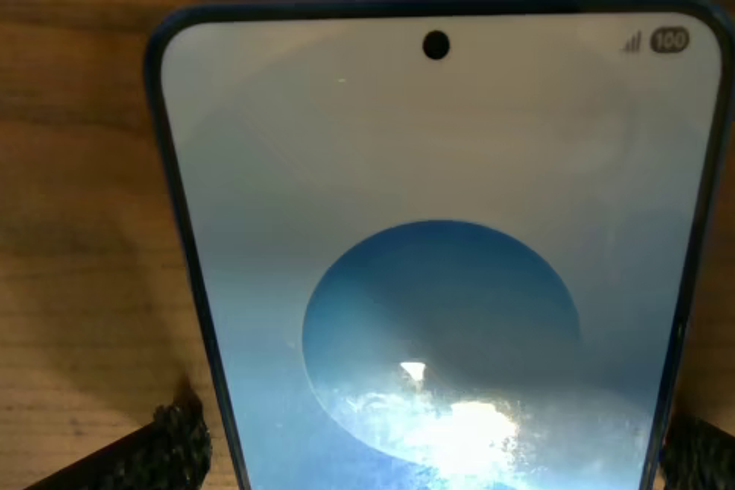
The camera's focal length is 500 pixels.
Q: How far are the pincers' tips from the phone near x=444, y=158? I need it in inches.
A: 2.3 in
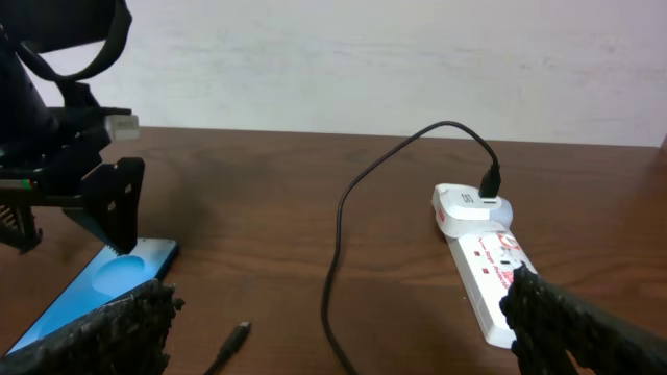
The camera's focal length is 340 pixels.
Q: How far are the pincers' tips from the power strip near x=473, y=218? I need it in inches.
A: 10.6 in
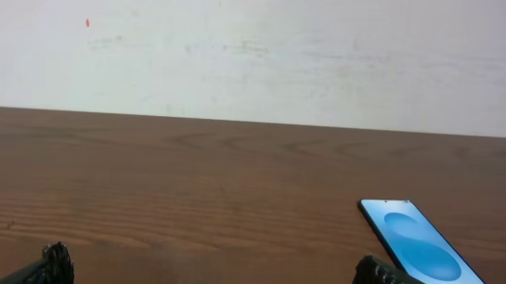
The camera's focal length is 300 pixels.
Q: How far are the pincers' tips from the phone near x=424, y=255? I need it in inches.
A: 12.3 in
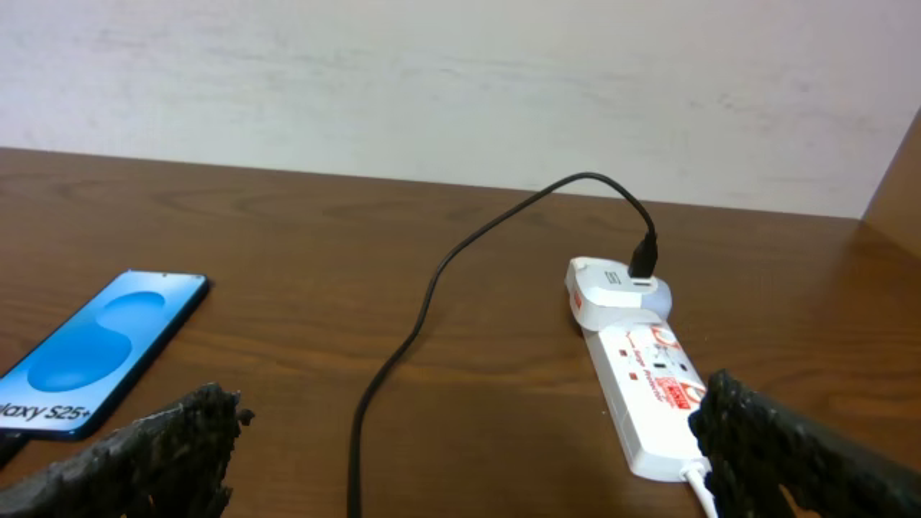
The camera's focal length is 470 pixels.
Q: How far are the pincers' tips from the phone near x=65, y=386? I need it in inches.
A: 12.0 in
